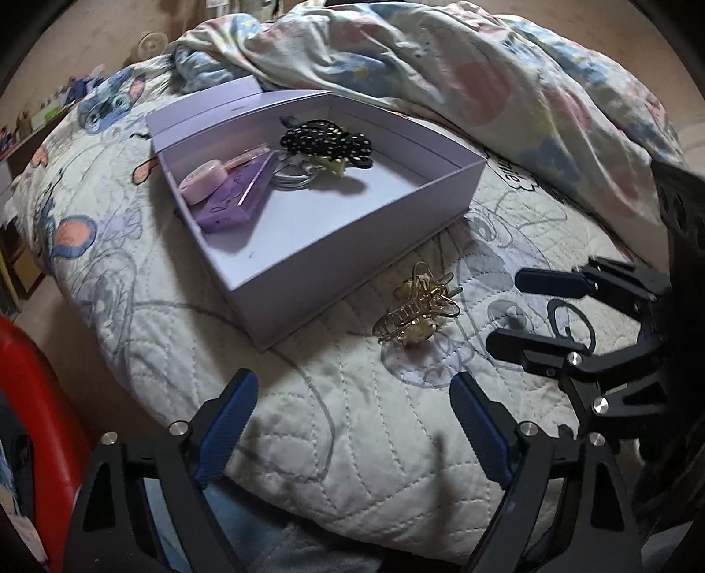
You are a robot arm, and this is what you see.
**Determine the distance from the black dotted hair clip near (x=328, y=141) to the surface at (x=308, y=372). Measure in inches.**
7.7 in

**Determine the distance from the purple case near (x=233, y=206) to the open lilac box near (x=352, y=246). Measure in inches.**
4.1 in

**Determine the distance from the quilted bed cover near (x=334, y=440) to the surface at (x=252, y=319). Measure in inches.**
2.9 in

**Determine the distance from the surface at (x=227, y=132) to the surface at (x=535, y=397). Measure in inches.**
14.5 in

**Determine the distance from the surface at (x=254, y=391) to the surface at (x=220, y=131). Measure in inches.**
10.5 in

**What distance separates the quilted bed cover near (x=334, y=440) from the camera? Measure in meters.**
0.124 m

